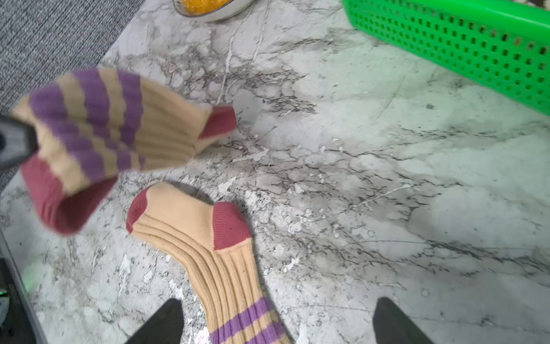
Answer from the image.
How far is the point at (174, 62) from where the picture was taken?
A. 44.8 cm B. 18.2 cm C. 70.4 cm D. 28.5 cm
A
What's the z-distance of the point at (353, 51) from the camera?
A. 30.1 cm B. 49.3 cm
A
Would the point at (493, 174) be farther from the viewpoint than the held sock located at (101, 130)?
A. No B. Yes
B
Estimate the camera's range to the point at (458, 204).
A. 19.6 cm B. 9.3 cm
A
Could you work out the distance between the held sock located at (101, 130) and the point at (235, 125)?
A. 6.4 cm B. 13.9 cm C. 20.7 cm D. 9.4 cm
B
